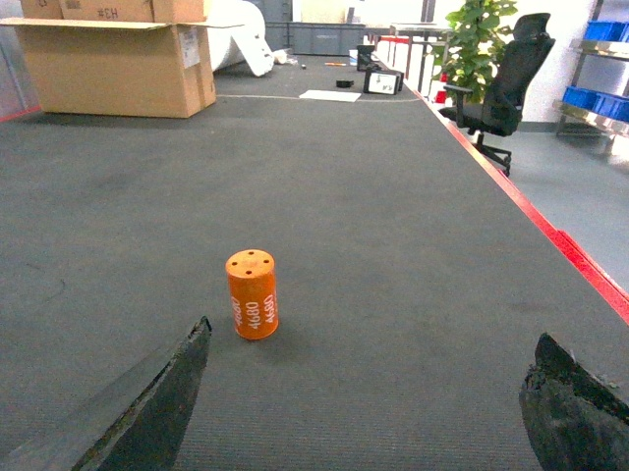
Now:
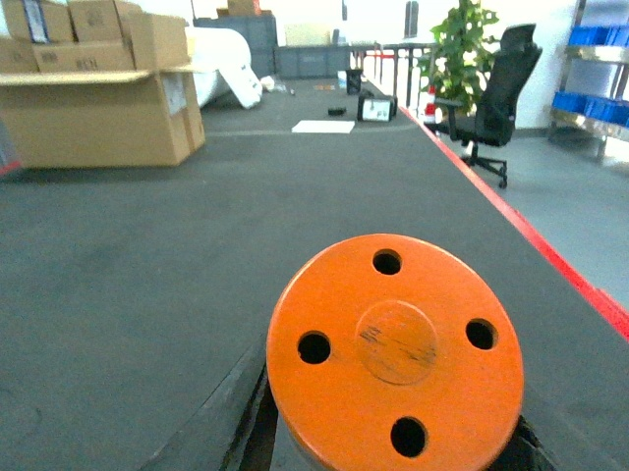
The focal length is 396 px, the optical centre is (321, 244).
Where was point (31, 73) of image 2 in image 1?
[55, 18]
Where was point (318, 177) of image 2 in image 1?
[321, 134]
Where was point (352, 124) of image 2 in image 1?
[358, 95]
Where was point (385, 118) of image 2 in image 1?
[391, 91]
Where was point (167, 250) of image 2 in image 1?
[176, 180]
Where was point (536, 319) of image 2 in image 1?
[500, 248]
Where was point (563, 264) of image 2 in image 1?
[534, 211]
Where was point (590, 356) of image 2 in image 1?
[541, 275]
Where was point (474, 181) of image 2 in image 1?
[466, 146]
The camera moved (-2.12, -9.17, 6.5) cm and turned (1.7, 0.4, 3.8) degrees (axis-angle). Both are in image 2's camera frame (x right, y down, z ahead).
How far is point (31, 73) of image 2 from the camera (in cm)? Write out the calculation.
Match in image 1: (55, 18)
Lens distortion: small
Corrected for the turn = (55, 18) rotated by (-1.7, -0.4, -3.8) degrees = (41, 50)
Parallax in y = 50 - 73 = -23 px
Pixels from centre = 50 - 244 = -194 px
Depth = (focal length * move down - pixels from centre * move ahead) / parallax = (396 * (-9.17) - (-194) * 6.5) / (-23) = (-3631.32 - (-1261)) / (-23) = -2370.32 / (-23) = 103.1 cm
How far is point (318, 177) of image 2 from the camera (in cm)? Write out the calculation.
Match in image 1: (321, 134)
Lens distortion: small
Corrected for the turn = (321, 134) rotated by (-1.7, -0.4, -3.8) degrees = (311, 147)
Parallax in y = 147 - 177 = -30 px
Pixels from centre = 147 - 244 = -97 px
Depth = (focal length * move down - pixels from centre * move ahead) / parallax = (396 * (-9.17) - (-97) * 6.5) / (-30) = (-3631.32 - (-630.5)) / (-30) = -3000.82 / (-30) = 100.0 cm
